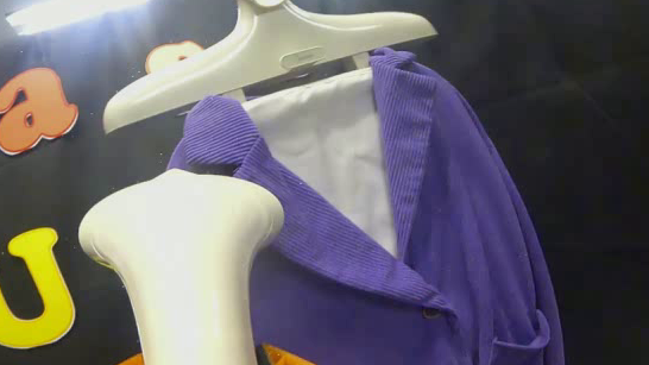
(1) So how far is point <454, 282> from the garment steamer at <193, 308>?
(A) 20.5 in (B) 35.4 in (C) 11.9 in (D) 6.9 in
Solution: (C)
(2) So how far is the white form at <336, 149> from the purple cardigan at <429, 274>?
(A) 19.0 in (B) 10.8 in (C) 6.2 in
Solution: (C)
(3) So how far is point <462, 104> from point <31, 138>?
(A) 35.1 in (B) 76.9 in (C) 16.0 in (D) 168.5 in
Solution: (A)
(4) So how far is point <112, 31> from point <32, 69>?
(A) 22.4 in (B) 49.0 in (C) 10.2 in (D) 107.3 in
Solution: (C)
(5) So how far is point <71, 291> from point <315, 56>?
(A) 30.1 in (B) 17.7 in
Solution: (A)
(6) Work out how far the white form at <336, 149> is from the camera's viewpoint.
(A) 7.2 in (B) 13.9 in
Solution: (B)
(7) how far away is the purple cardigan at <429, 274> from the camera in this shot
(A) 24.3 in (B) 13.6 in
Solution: (B)
